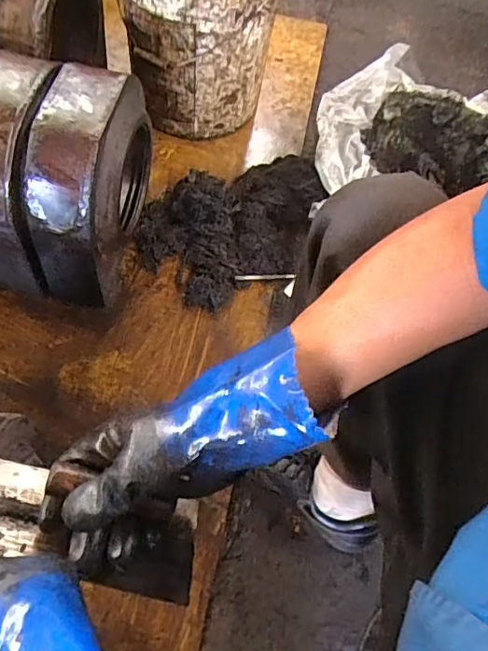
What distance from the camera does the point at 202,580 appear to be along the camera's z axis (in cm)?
70.9

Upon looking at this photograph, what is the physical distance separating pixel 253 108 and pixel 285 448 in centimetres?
96.6

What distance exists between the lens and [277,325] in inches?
35.56

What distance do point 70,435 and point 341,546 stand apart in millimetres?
421

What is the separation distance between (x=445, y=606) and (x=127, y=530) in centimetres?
21.3

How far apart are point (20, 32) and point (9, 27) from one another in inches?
0.74

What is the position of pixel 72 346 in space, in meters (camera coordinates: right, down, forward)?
(-0.280, 0.033, 0.840)

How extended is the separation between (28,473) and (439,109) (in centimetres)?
96.0

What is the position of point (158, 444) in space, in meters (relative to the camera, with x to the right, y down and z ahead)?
(-0.057, 0.078, 0.347)

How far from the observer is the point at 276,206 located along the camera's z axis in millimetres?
970

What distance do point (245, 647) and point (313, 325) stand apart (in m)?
0.52

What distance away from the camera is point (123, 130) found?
70.4 centimetres

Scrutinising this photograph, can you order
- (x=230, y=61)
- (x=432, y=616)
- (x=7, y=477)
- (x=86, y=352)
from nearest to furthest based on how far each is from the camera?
(x=432, y=616)
(x=7, y=477)
(x=86, y=352)
(x=230, y=61)

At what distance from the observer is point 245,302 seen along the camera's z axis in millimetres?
905

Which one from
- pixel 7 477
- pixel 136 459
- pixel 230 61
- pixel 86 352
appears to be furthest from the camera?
pixel 230 61

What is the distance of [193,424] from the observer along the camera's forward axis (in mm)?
342

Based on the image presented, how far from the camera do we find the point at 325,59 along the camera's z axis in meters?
1.32

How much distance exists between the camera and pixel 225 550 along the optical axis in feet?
2.40

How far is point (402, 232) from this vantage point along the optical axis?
0.36 metres

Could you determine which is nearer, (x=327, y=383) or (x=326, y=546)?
(x=327, y=383)

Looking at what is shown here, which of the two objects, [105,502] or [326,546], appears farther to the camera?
[326,546]

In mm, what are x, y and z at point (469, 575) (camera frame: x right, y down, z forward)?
(137, 152, 330)
